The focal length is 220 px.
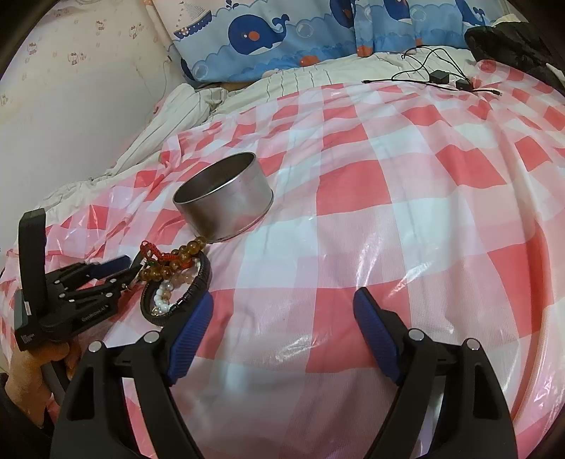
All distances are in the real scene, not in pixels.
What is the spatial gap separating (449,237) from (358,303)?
0.070 metres

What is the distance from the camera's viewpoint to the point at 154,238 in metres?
0.236

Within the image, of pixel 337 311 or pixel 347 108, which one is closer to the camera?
pixel 337 311

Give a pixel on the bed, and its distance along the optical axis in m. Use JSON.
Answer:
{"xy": [405, 183], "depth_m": 0.143}

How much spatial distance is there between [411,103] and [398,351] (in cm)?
31.4

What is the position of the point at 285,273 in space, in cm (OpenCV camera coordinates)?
(0.1, 2.4, 14.2)

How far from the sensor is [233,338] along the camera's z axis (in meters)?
0.123

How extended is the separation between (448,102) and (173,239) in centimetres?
41.8

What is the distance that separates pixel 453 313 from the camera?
0.258 ft

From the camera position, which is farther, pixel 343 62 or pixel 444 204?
pixel 343 62

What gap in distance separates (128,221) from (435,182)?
41.6 centimetres

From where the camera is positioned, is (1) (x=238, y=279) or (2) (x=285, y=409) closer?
(2) (x=285, y=409)

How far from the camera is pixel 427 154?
5.96 inches

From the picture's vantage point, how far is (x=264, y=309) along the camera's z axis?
130 mm

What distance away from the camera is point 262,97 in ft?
2.141

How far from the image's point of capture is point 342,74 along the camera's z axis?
52.3 cm

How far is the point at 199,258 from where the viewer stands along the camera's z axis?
0.590 ft

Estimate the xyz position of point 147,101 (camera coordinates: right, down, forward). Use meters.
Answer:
(-0.653, -0.651, 0.742)
